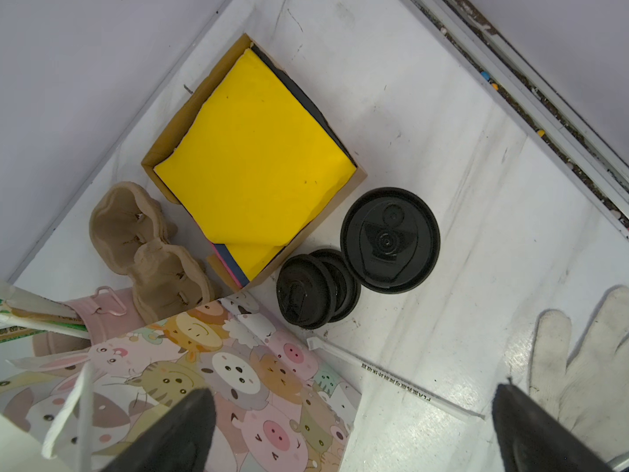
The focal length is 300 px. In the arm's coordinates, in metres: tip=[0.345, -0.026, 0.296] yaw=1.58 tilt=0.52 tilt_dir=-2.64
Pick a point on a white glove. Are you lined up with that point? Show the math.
White glove: pixel (612, 397)
Where the gripper would land: (398, 292)
Gap right in the image ~ 0.216 m
Gap up in the image ~ -0.118 m
Image right, in the arm's axes = (cos(yaw), sin(yaw)) = (cos(1.58), sin(1.58)) = (-0.009, 1.000)
Image up, in the arm's axes = (-sin(yaw), cos(yaw)) = (-1.000, -0.009)
Move = gap right * image right + gap up * image up = 0.216 * (-0.009, 1.000) + (-0.118) * (-1.000, -0.009) = (0.116, 0.217) m
Target = tip + move = (0.345, -0.026) + (0.116, 0.217) = (0.461, 0.191) m
Distance to move = sqrt(0.116**2 + 0.217**2) = 0.246 m
Lined up (within 0.02 m)? 0.246 >= 0.02, so no
